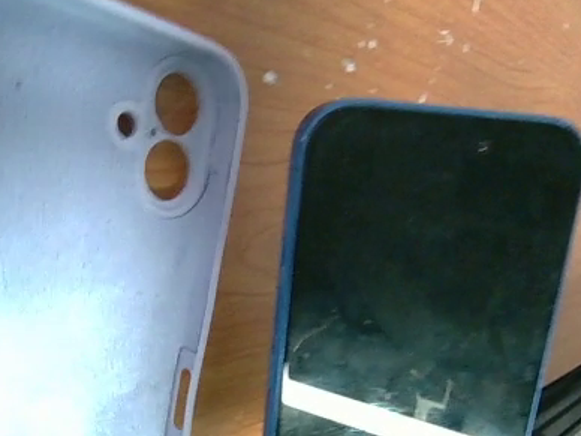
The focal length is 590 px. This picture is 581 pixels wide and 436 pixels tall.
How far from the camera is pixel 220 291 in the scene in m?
0.187

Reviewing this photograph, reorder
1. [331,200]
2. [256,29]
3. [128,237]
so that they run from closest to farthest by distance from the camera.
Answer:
[331,200] < [128,237] < [256,29]

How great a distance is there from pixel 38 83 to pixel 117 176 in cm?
3.0

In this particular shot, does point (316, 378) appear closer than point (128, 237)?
Yes

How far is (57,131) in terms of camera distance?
0.135m

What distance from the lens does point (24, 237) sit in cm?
13.2

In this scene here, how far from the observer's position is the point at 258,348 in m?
0.207

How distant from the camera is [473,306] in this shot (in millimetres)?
140

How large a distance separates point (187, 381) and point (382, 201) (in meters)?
0.091

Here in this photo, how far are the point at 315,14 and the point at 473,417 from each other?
13.1 centimetres

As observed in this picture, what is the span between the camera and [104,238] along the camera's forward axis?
0.149m

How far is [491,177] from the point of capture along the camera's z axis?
13.5 centimetres

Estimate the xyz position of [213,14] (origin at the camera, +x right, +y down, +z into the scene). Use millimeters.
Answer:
(-21, -56, 165)

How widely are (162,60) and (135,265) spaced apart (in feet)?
0.179

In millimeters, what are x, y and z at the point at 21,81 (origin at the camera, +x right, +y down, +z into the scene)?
(-59, -30, 127)

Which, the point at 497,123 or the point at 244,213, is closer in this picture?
the point at 497,123

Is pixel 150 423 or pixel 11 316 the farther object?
pixel 150 423

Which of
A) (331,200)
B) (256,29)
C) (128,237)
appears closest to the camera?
(331,200)

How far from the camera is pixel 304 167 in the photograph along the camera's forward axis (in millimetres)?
122

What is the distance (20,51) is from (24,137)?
18 millimetres

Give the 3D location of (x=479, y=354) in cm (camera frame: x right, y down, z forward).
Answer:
(4.5, 3.3, 14.3)

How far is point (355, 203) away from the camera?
127 millimetres

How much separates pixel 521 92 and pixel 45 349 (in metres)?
0.286
